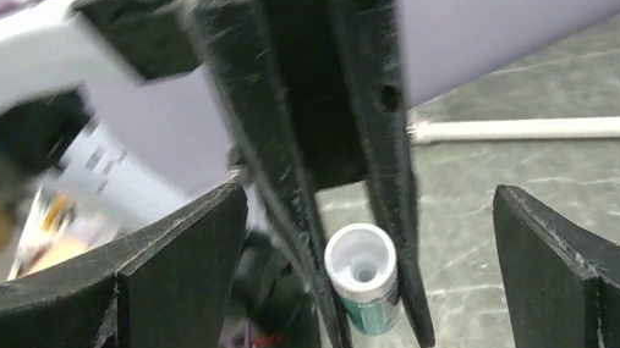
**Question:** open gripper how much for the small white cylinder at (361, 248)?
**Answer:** approximately 1.8 centimetres

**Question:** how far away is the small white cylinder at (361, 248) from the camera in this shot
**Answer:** approximately 15.2 centimetres

